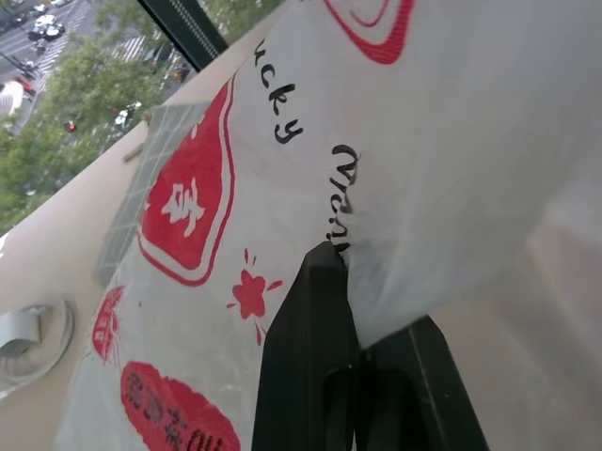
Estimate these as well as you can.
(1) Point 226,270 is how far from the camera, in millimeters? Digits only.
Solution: 127
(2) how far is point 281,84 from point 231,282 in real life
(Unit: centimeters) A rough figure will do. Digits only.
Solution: 7
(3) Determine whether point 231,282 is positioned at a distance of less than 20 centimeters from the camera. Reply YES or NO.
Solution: YES
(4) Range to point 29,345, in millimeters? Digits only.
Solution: 338
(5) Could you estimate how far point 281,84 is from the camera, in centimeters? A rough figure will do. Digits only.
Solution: 11
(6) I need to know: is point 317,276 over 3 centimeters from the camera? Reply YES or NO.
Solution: YES
